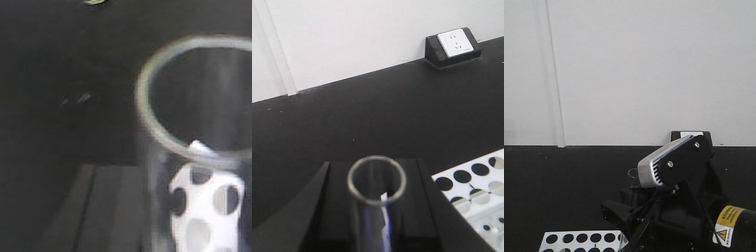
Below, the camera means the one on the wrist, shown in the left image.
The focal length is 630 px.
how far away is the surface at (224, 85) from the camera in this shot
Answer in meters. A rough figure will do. 0.11 m.
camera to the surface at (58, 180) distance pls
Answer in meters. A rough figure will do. 0.52 m.
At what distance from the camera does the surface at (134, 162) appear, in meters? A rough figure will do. 0.52 m.
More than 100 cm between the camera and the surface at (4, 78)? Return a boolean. False
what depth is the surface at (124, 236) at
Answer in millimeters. 98 mm.
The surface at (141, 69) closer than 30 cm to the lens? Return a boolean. False
